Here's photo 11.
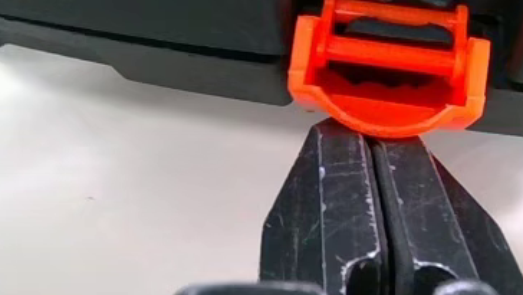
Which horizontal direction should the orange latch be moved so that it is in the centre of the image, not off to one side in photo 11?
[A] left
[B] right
A
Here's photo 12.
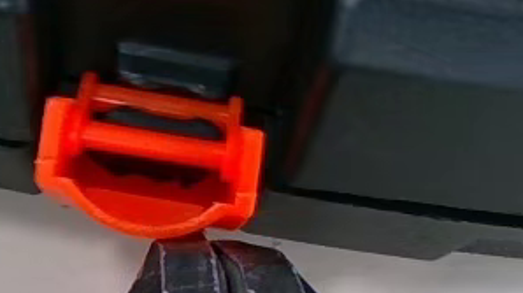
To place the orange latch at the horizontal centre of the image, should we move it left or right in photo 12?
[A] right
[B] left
A
